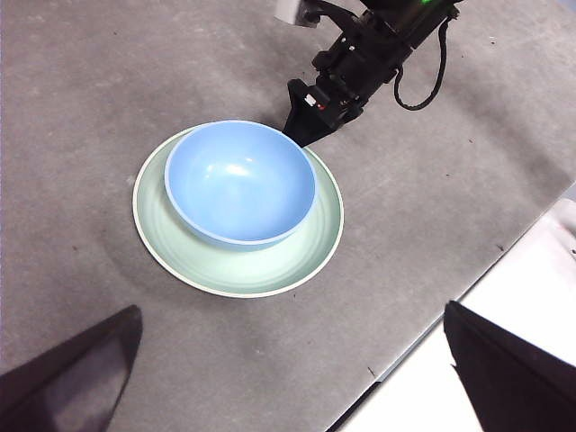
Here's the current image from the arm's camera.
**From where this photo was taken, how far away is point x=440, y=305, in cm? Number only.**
40.9

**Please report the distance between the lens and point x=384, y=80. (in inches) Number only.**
15.4

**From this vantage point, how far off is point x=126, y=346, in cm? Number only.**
11.2

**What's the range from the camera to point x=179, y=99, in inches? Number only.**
18.8

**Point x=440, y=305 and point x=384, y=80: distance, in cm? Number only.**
22.7

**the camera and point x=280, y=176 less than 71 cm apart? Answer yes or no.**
Yes.

